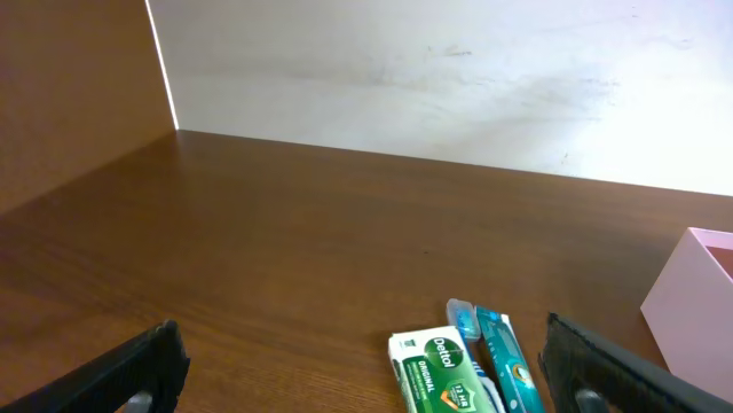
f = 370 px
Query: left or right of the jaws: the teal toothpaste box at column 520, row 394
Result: right
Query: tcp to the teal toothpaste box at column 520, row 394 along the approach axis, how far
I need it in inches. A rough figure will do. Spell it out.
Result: four inches
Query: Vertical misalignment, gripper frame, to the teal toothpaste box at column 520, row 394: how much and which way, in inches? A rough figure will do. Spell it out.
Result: down by six inches
